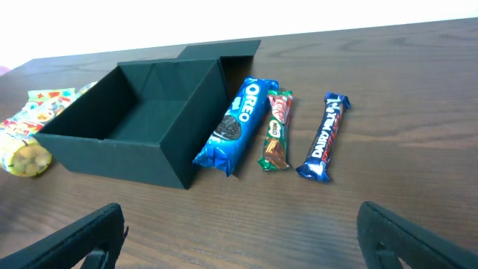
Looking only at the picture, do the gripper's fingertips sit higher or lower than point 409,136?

Lower

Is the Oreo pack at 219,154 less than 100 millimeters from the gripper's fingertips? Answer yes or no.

No

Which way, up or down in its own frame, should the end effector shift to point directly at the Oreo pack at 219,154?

Down

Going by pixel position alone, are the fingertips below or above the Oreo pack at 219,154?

Below

